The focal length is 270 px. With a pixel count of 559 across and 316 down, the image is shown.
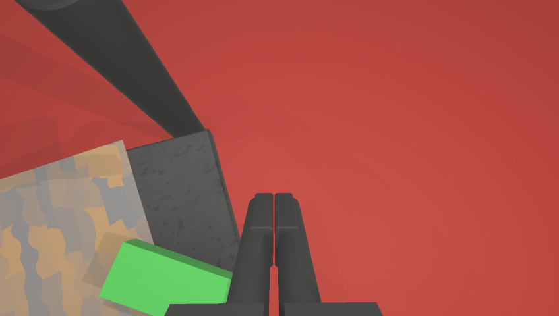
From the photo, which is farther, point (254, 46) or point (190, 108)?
point (254, 46)

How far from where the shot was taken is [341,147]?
95.1 cm

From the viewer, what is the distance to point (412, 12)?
108.1 centimetres

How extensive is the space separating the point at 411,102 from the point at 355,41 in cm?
31.3

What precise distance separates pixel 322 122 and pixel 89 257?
81.7cm

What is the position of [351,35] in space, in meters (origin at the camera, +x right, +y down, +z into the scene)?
(0.276, -0.467, 1.039)

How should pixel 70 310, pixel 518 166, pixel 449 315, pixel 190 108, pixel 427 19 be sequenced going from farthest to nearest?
pixel 427 19 > pixel 518 166 > pixel 449 315 > pixel 190 108 > pixel 70 310

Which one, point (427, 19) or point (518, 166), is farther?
point (427, 19)

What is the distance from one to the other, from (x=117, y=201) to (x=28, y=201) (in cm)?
7.9

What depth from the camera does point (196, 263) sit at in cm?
23.8

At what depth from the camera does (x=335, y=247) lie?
88.6 cm

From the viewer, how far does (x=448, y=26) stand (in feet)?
3.55

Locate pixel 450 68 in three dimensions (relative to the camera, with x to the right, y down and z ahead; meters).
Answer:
(0.659, -0.346, 1.047)

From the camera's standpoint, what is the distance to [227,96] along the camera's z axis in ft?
3.13

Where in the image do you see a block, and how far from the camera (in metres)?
(162,279), 0.222 metres

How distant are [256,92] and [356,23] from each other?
1.583 feet

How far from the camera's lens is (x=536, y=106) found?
104.6 cm

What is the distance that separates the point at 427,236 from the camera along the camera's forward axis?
0.92 meters
